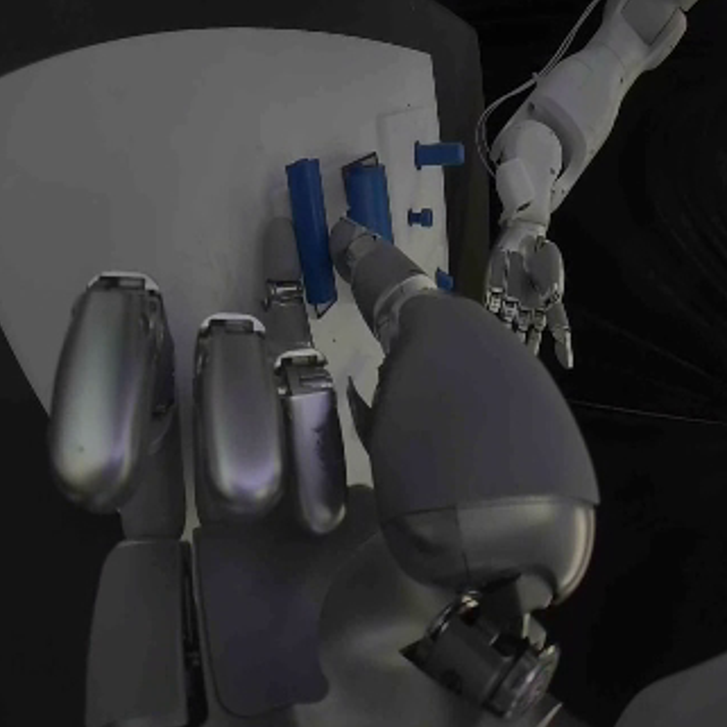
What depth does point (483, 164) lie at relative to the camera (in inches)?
21.46

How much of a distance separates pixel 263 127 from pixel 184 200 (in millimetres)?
51

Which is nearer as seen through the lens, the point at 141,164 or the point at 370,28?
the point at 141,164

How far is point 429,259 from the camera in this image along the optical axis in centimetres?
30.3

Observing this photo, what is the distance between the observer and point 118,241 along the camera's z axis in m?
0.079

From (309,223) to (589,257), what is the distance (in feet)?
3.434

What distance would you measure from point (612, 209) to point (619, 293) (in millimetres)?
224

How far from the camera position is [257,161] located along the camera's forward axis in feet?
0.399

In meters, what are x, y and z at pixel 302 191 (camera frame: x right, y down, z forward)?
(-0.027, -0.061, 0.124)

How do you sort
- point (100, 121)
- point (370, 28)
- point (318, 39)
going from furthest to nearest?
point (370, 28) > point (318, 39) > point (100, 121)

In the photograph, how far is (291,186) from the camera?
0.409 feet

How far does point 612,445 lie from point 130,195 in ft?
3.543

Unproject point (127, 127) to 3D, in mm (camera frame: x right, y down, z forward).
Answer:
(-81, -62, 71)

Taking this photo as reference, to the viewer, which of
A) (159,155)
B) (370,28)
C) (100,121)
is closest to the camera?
(100,121)

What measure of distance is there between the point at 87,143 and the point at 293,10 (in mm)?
126

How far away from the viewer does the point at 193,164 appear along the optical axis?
0.317 ft

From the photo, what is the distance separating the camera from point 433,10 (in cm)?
27.5

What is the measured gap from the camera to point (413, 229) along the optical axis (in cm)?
26.2

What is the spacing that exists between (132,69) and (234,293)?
85mm

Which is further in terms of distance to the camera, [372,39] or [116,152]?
[372,39]

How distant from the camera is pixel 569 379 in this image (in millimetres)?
869

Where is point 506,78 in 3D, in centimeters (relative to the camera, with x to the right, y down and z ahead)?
(54.8, -82.3, 85.4)
